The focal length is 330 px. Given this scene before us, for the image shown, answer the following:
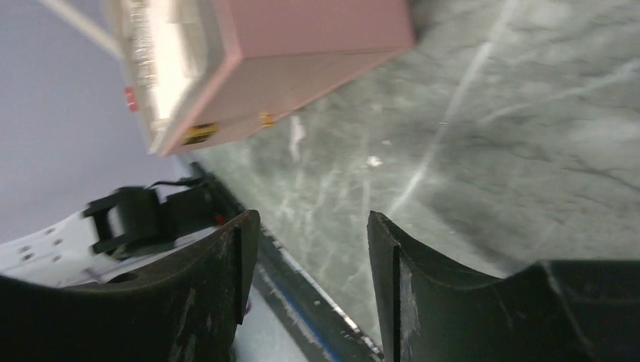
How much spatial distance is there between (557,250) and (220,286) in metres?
0.110

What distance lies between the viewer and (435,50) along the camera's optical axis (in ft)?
0.422

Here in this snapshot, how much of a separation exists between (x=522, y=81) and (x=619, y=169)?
37 mm

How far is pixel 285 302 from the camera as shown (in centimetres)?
34.9

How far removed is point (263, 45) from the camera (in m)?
0.098

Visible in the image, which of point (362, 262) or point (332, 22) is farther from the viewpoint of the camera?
point (362, 262)

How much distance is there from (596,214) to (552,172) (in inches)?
0.67

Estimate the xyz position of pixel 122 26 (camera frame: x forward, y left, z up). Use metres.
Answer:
(0.269, 0.169, 0.128)

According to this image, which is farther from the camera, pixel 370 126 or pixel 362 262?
pixel 362 262

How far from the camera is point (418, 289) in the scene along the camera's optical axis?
0.218ft

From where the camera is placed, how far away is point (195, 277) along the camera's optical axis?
78mm

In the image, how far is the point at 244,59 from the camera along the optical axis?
96mm

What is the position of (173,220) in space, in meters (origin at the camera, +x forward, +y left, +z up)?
(0.431, 0.201, -0.054)

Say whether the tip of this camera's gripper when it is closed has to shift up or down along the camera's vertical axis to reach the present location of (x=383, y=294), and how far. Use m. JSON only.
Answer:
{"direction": "down", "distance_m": 0.019}

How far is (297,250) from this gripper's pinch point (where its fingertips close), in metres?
0.153

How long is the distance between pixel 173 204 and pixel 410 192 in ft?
1.216

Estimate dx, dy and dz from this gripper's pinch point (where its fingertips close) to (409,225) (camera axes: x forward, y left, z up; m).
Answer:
(0.017, -0.048, -0.005)

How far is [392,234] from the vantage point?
0.356 ft

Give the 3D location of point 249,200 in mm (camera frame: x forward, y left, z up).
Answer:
(373, 87, -25)

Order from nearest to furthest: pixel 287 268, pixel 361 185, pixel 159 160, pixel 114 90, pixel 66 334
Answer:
1. pixel 66 334
2. pixel 361 185
3. pixel 287 268
4. pixel 114 90
5. pixel 159 160

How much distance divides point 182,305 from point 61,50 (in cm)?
66.4

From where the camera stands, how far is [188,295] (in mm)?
72

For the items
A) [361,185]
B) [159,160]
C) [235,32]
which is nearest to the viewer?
[235,32]

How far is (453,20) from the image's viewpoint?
0.119 m

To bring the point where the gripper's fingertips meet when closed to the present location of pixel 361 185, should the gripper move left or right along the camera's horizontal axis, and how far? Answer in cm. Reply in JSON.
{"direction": "right", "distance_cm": 2.6}

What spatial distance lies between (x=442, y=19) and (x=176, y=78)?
0.407 ft

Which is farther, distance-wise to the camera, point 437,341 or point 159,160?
point 159,160
